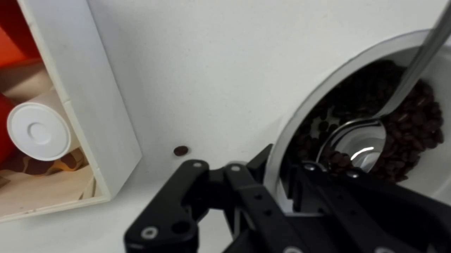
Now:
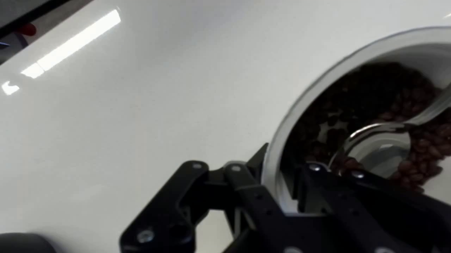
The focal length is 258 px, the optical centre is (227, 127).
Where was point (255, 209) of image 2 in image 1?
on the gripper
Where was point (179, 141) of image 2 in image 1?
out of view
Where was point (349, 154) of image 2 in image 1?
moved
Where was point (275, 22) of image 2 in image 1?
out of view
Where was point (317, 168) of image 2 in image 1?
on the gripper
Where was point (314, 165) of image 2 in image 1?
on the gripper
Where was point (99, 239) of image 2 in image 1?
out of view
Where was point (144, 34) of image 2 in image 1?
out of view
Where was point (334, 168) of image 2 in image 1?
moved
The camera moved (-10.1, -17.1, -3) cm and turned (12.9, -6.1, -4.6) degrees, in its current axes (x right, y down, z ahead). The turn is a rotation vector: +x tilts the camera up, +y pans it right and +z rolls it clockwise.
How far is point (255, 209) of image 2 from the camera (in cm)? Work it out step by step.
Same point in image 1: it moves with the camera, so can't triangulate
Depth: about 9.1 cm
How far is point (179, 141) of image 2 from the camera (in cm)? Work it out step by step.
Same point in image 1: out of view, so can't triangulate
Depth: about 21.9 cm
